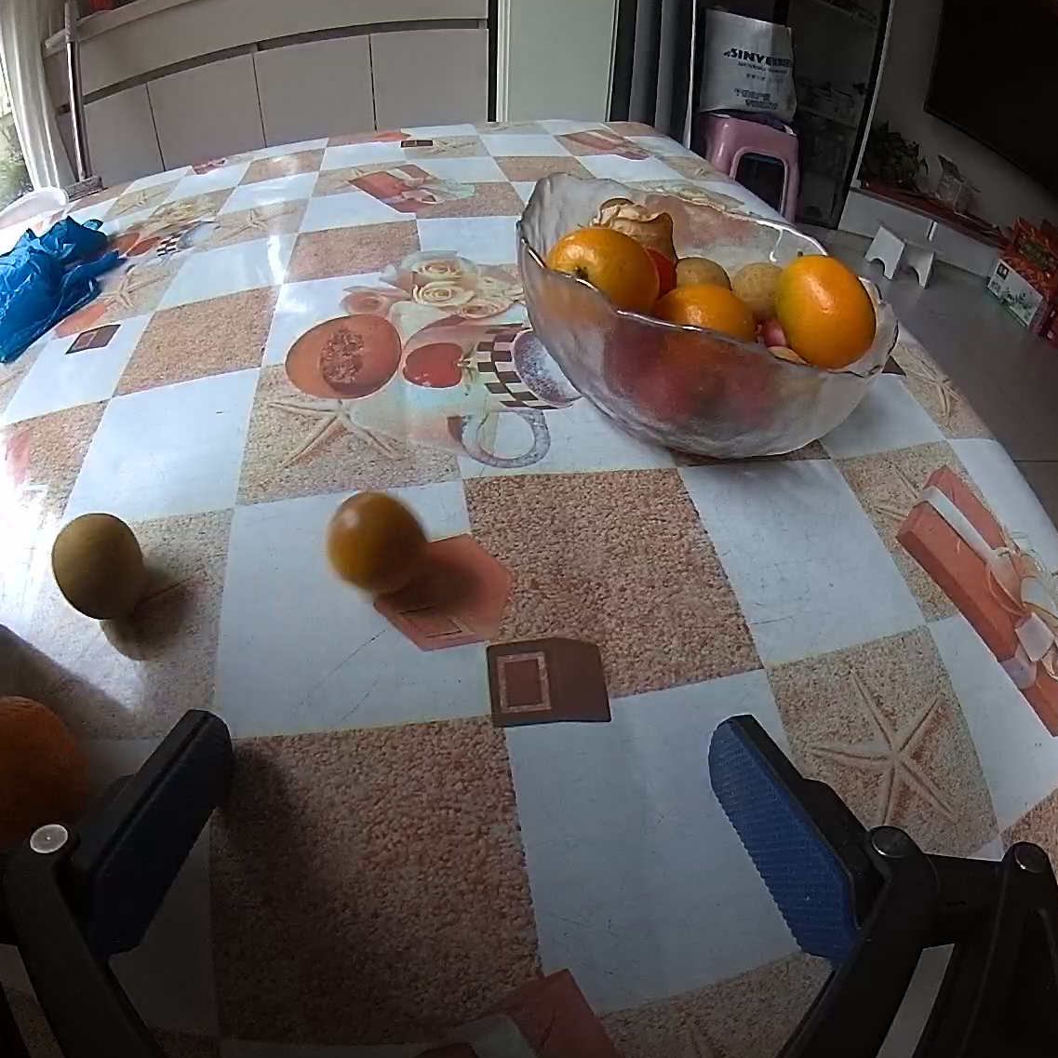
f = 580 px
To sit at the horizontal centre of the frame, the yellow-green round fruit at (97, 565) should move right.
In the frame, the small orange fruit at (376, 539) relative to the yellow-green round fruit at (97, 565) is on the right.
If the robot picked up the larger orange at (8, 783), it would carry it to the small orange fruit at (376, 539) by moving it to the right in the frame.
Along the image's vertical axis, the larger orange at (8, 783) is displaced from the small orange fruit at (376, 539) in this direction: down.
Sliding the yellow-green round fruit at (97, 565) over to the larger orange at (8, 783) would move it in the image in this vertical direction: down.
